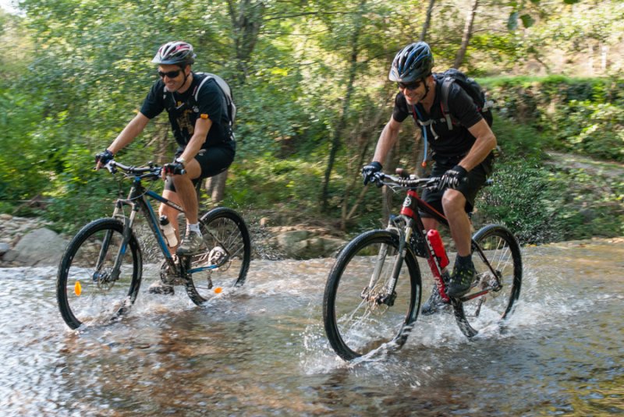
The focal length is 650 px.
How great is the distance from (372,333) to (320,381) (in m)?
0.77

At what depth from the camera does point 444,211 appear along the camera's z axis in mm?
4812

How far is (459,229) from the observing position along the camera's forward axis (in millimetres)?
4914

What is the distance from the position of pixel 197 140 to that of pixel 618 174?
914 cm

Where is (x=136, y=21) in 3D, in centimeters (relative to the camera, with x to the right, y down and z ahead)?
(-264, -281, 970)

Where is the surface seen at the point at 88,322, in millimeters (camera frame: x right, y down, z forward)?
(-1816, 925, 5242)

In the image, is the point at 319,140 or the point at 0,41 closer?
the point at 319,140

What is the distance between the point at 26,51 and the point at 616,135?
505 inches

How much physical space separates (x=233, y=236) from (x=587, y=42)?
1396 cm

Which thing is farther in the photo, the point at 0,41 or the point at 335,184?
the point at 0,41

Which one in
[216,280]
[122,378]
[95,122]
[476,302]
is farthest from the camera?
[95,122]

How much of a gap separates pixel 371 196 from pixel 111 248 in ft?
22.1

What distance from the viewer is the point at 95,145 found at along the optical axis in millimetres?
10477

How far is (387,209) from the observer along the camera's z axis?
10.4 meters

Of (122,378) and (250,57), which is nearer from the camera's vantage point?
(122,378)

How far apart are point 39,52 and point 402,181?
8.44 meters

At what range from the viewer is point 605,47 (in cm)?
1669

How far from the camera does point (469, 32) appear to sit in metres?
10.2

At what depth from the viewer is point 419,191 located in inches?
357

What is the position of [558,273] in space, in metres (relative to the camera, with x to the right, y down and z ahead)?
(2.86, 0.75, 7.48)

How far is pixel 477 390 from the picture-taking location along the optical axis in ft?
13.4

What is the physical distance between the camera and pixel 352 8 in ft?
34.8

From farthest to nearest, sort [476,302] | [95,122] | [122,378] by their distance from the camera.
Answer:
[95,122] → [476,302] → [122,378]
